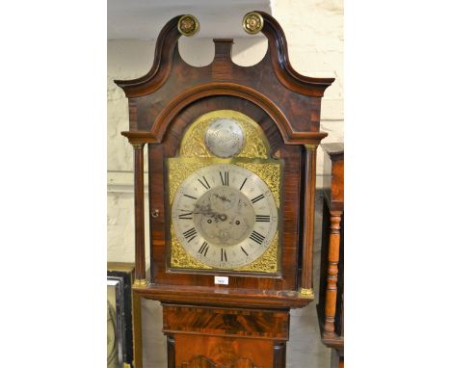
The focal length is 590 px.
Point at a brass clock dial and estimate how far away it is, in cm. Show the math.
Pixel: (225, 216)
Edges: (181, 184), (267, 247)
Size in the image = sqrt((267 - 181)**2 + (247 - 184)**2) = 107 px
True size ~ 31.6 cm
Distance from the camera = focal length * true size / size in the image = 590 * 31.6 / 107 = 174.2 cm
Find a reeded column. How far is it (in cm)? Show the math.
Pixel: (309, 220)
Edges: (307, 297), (311, 144)
Size in the image = sqrt((311 - 307)**2 + (297 - 144)**2) = 153 px
True size ~ 44.4 cm
Distance from the camera = focal length * true size / size in the image = 590 * 44.4 / 153 = 171.2 cm
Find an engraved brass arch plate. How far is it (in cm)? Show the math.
Pixel: (245, 160)
Edges: (222, 110), (231, 270)
Size in the image = sqrt((231 - 222)**2 + (270 - 110)**2) = 160 px
True size ~ 47.4 cm
Distance from the camera = focal length * true size / size in the image = 590 * 47.4 / 160 = 174.8 cm
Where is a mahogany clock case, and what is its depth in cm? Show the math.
Pixel: (277, 122)
Edges: (175, 18), (256, 302)
Size in the image = sqrt((256 - 175)**2 + (302 - 18)**2) = 295 px
True size ~ 86.1 cm
Distance from the camera = focal length * true size / size in the image = 590 * 86.1 / 295 = 172.2 cm
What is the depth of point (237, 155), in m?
1.736
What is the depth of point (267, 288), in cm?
176.7
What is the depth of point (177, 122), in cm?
175.5
